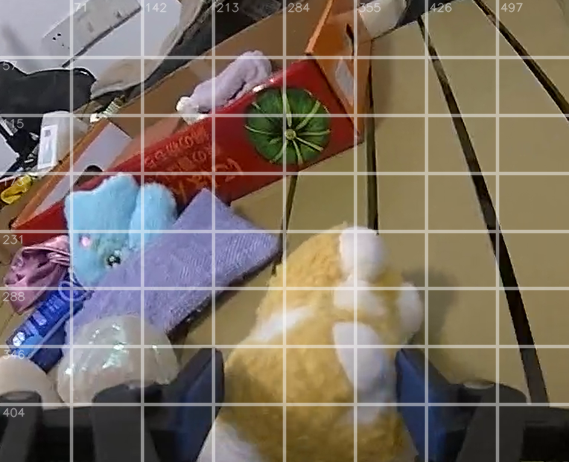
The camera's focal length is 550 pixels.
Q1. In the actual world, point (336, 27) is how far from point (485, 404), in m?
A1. roughly 0.372 m

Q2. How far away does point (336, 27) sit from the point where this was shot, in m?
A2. roughly 0.411 m

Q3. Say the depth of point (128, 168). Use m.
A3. roughly 0.398 m

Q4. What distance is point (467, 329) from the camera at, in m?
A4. roughly 0.196 m

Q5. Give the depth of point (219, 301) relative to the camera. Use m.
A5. roughly 0.312 m

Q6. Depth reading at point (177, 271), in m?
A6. roughly 0.305 m

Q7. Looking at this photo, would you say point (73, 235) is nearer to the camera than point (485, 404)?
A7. no

